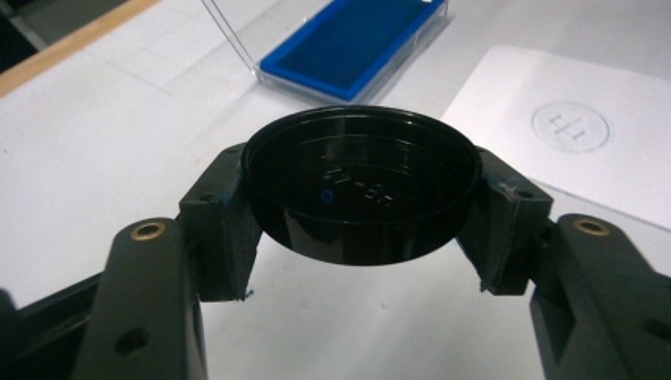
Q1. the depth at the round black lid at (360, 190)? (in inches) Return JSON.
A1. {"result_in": 3.8}

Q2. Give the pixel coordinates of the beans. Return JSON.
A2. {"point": null}

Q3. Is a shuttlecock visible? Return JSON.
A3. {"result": false}

